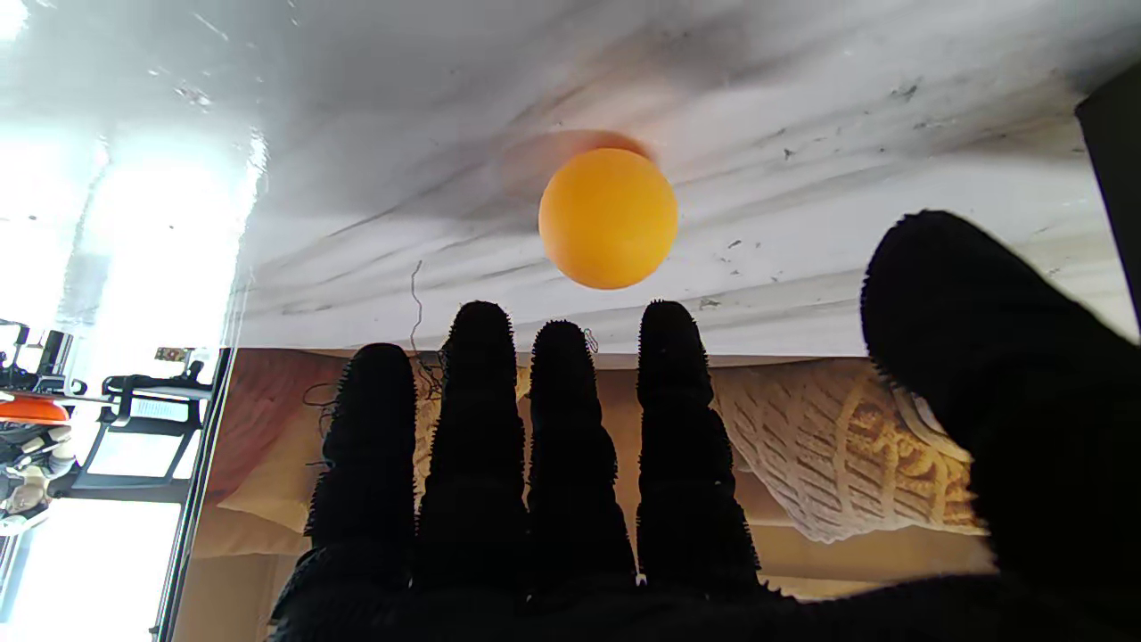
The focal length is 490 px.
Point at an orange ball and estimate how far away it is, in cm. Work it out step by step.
Pixel: (608, 206)
Endpoints: (607, 149), (607, 289)
Size in pixels = 289 - 149 = 140 px
Actual size: about 3.7 cm
Distance from the camera = focal length * actual size / size in pixels = 490 * 3.7 / 140 = 12.9 cm
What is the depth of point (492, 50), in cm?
10.8
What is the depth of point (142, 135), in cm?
13.9
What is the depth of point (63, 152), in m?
0.15
